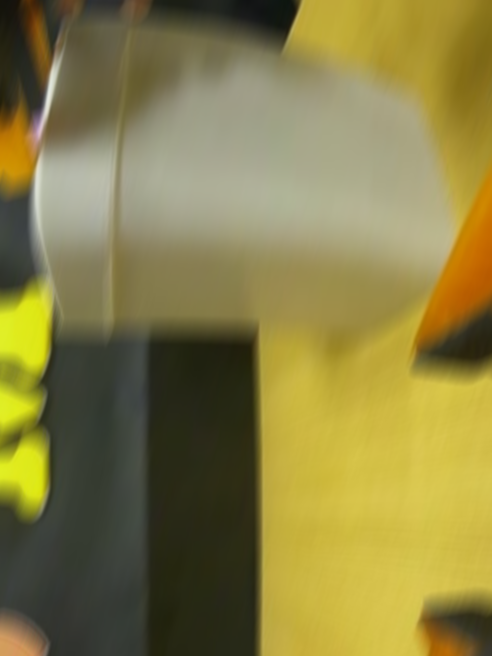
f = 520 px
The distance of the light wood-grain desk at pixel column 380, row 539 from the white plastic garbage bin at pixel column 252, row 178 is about 288 millimeters.
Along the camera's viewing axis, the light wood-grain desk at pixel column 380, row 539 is 369 millimeters out.
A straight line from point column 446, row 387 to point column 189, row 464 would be 448 millimeters long.
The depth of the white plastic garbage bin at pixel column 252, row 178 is 278 millimeters.
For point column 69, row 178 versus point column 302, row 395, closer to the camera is point column 69, row 178.
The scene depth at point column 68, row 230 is 250 millimeters.
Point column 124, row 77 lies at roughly 270 millimeters from the camera.
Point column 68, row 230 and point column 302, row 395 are 389 millimeters apart.
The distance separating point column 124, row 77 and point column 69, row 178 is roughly 79 millimeters.
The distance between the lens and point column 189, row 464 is 669 millimeters.
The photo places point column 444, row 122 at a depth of 343 millimeters.
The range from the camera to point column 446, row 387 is 322 millimeters.
